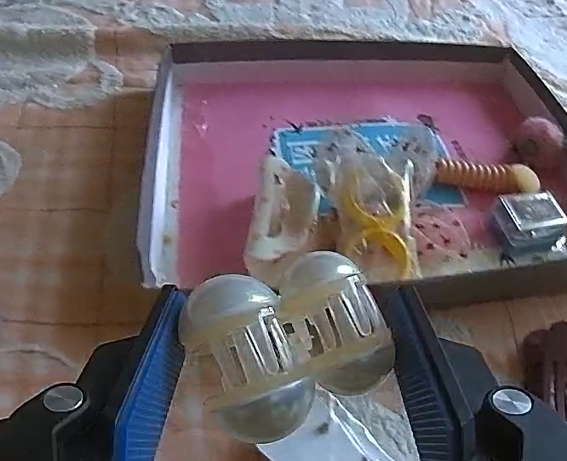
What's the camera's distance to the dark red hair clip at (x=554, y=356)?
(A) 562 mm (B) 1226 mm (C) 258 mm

C

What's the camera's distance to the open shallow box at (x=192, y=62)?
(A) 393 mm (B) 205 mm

A

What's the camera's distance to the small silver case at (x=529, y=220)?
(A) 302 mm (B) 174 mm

A

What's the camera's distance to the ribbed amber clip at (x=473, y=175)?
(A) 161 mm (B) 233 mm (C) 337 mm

C

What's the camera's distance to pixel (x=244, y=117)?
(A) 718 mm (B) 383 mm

B

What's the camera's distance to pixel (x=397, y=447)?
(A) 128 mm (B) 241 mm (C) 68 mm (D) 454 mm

B

